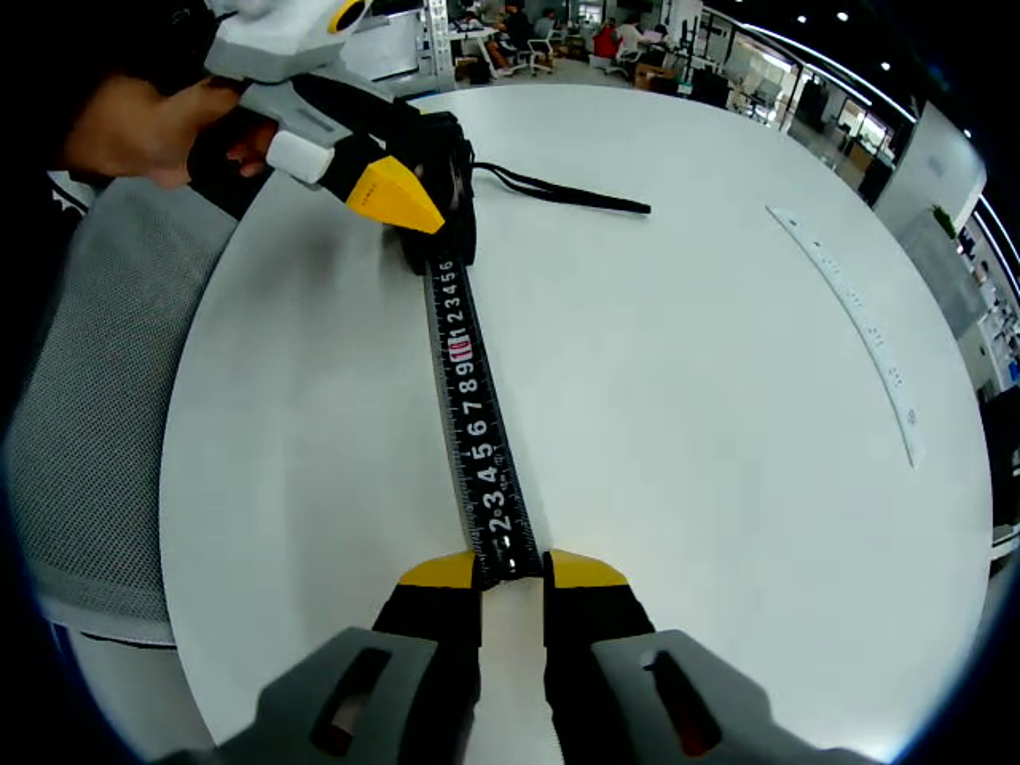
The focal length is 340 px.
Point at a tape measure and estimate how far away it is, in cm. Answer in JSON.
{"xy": [494, 513], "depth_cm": 11.3}
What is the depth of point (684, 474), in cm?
14.0
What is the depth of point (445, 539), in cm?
13.0
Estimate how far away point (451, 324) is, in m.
0.15
